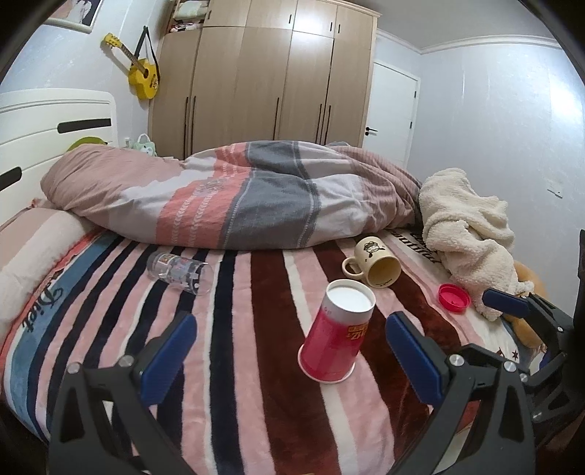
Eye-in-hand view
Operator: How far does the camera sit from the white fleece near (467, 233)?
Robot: 41.8 centimeters
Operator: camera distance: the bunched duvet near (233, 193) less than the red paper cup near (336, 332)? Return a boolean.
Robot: false
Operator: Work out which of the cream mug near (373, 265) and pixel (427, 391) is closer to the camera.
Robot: pixel (427, 391)
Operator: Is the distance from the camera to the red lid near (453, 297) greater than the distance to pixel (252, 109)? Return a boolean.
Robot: false
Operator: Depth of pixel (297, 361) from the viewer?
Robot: 28.1 centimeters
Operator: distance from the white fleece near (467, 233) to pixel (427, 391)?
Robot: 52.2 centimeters
